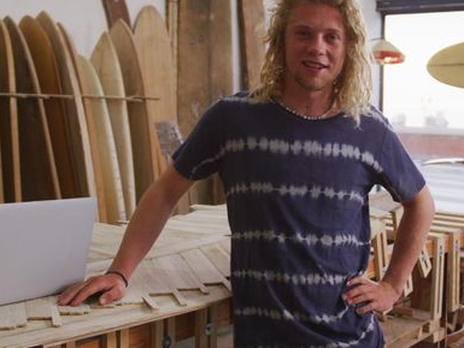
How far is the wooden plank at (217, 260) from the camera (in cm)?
206.4
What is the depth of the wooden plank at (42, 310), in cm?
145.5
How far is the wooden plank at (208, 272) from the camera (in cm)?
192.6
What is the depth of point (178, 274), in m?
1.853
